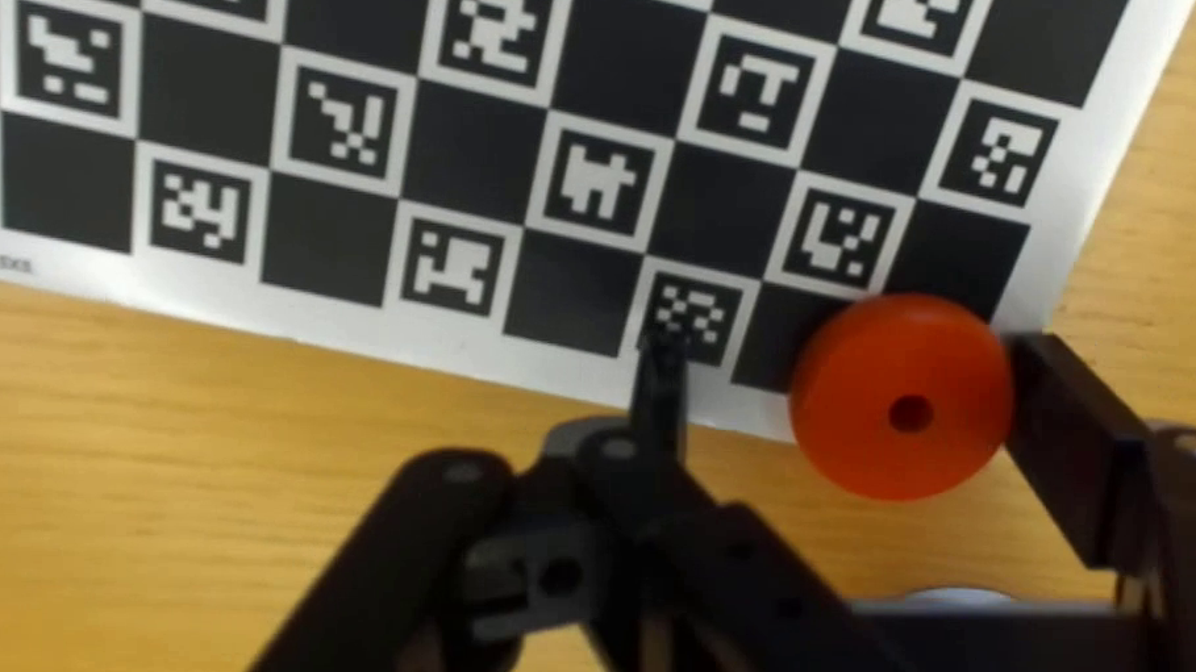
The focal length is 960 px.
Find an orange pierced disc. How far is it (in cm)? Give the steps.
Location: (904, 378)
Edges: (791, 397), (1012, 397)
Size in pixels = 1012 - 791 = 221 px
Real size: about 3.6 cm
Distance = focal length * real size / size in pixels = 960 * 3.6 / 221 = 15.6 cm
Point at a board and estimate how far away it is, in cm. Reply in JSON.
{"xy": [459, 75], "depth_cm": 14.6}
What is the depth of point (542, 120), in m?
0.15
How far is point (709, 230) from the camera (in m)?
0.16
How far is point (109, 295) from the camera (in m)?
0.16
